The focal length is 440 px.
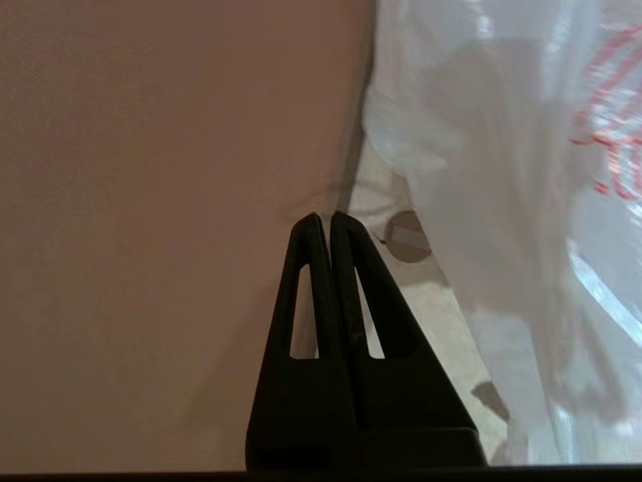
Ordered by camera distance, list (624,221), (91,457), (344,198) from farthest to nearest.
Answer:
(344,198)
(624,221)
(91,457)

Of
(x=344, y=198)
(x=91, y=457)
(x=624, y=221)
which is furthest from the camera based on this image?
(x=344, y=198)

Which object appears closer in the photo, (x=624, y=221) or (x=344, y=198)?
(x=624, y=221)

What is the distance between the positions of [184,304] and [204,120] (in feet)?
0.445

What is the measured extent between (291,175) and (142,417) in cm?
24.1

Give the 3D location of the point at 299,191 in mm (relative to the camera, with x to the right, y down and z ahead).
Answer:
(-24, -48, 425)

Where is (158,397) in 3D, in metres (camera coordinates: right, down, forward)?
(-0.125, 0.120, 0.320)

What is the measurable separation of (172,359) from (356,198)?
0.308 metres

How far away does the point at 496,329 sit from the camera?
34.7cm

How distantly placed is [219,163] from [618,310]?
309mm

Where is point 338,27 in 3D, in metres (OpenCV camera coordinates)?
(0.015, -0.206, 0.422)

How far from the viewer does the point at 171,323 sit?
0.314m

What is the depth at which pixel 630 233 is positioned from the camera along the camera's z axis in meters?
0.340

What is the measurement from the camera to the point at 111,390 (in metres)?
0.284

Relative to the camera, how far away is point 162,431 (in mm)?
330

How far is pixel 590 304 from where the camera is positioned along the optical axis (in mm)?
329

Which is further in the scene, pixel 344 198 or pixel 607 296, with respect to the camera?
pixel 344 198

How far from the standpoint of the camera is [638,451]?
293 mm

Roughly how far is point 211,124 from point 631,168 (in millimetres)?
315

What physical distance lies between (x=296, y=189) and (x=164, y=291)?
6.70 inches

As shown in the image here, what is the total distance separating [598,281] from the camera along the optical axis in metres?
0.335

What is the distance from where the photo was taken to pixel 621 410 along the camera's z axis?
11.86 inches
